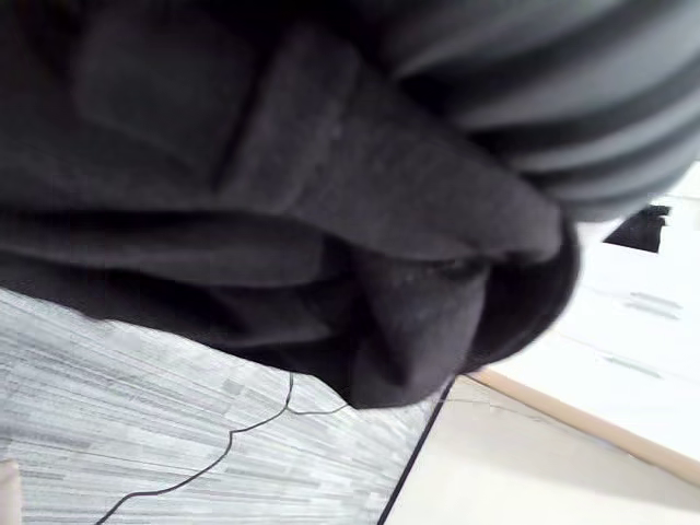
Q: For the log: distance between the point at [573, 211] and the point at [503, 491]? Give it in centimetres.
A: 227.8 cm
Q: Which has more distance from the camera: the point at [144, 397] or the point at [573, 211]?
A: I think the point at [144, 397].
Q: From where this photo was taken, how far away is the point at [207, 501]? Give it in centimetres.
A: That's 91.9 cm.
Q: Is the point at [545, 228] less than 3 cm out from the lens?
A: No
